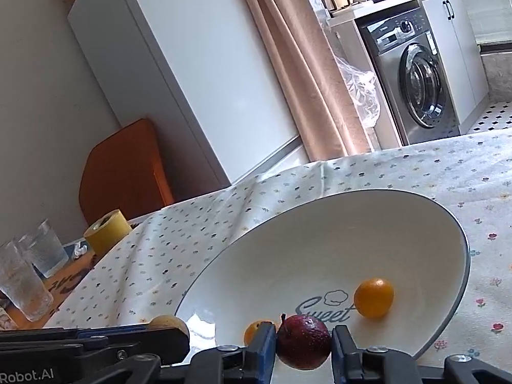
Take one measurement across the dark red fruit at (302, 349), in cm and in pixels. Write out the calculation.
Physical size ≈ 1.9 cm
Endpoints: (301, 369), (306, 315)
Size in the image = √((306 - 301)² + (369 - 315)²) = 54 px
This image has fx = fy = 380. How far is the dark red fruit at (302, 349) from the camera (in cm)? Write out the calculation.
Depth = focal length · physical size / size in the image = 380 · 1.9 / 54 = 13.4 cm
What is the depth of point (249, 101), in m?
1.089
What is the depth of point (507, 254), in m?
0.231
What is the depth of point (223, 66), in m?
1.010
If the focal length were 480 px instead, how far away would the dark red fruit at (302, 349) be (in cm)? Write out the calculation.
Depth = focal length · physical size / size in the image = 480 · 1.9 / 54 = 16.9 cm
